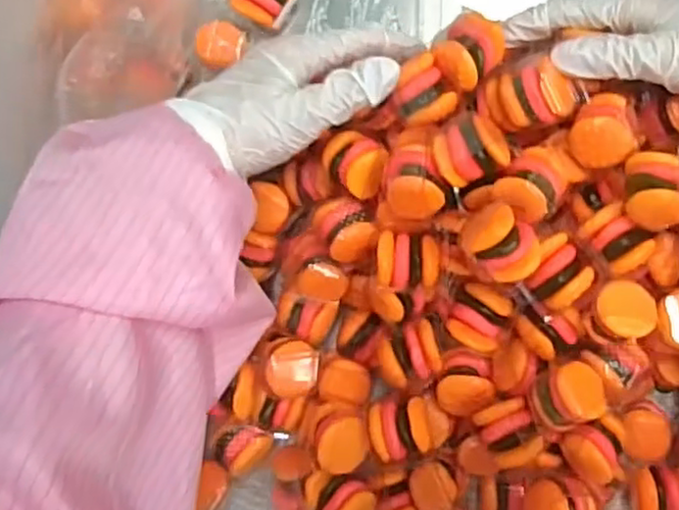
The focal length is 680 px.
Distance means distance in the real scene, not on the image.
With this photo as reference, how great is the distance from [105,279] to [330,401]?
155 millimetres

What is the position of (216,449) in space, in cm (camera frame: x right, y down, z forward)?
(-6.8, 10.9, 41.6)

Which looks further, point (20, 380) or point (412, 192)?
point (412, 192)

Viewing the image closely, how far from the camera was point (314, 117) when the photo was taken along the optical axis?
0.316 meters

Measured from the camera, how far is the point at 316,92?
31.8 centimetres

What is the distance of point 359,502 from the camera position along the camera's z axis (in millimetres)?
376

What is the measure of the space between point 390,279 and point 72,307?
0.147 m

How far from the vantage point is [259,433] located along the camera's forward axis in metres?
0.415

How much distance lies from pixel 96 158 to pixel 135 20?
0.329 ft

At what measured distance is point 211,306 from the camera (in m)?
0.300

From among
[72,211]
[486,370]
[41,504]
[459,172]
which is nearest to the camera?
[41,504]

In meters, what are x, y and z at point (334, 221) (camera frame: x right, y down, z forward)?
(-0.002, -0.018, 0.360)

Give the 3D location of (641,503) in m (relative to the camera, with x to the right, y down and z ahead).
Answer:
(0.165, 0.135, 0.375)

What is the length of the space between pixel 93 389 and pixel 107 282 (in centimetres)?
4.0

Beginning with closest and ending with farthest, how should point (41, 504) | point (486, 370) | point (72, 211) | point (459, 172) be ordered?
point (41, 504) < point (72, 211) < point (459, 172) < point (486, 370)

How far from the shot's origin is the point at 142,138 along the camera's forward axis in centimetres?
29.2

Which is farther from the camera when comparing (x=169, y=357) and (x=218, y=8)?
(x=218, y=8)

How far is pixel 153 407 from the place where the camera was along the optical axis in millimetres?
311

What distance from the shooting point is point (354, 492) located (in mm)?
380

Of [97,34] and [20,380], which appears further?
[97,34]

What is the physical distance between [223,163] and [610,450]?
0.801 feet

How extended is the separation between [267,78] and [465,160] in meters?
0.101

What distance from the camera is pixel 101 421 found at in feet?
0.916
